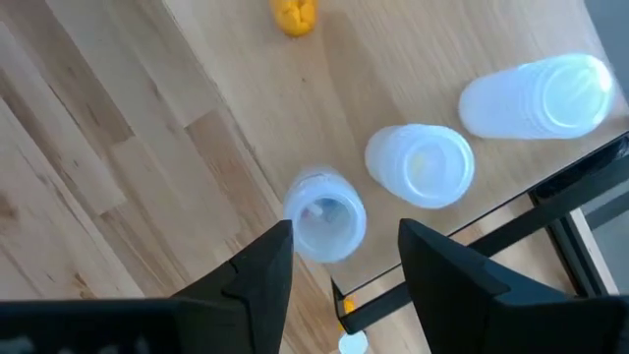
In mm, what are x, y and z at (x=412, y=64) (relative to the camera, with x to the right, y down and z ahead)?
(51, -62, 174)

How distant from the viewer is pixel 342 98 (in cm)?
17.4

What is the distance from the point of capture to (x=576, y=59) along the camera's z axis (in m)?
0.113

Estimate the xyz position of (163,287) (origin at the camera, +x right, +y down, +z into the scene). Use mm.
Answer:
(-168, 118, 338)

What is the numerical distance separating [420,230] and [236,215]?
10.48 inches

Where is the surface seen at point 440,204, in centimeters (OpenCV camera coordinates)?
(4.6, 1.0, 12.0)

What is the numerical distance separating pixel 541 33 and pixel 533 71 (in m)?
0.073

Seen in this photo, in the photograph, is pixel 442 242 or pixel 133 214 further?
pixel 133 214

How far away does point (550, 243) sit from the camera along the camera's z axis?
0.354 m

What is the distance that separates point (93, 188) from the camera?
32.0 cm

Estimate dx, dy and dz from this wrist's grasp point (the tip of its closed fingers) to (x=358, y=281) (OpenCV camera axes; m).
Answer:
(0.012, 0.044, 0.080)

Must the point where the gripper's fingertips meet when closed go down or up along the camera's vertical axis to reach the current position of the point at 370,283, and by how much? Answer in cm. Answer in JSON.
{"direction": "down", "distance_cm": 4.5}

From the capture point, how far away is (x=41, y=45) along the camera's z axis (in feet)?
0.982

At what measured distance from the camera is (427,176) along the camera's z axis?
0.120m

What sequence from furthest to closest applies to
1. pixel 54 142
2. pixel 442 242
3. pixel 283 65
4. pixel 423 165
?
pixel 54 142, pixel 283 65, pixel 423 165, pixel 442 242

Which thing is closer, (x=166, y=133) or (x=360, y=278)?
(x=360, y=278)

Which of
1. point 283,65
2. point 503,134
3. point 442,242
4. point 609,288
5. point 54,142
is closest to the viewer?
point 442,242

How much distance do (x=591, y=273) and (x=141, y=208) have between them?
48.2 cm

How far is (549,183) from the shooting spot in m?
0.182

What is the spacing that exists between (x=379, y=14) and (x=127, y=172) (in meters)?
0.284

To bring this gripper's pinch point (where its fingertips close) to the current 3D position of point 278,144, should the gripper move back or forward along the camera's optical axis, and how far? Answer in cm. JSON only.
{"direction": "forward", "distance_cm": 6.6}

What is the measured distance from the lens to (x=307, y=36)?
16.9cm

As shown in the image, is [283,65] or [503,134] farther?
[283,65]

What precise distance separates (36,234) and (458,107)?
408 millimetres

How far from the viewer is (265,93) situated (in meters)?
0.172

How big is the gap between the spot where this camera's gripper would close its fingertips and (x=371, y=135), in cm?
8.2

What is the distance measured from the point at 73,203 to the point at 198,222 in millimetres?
127
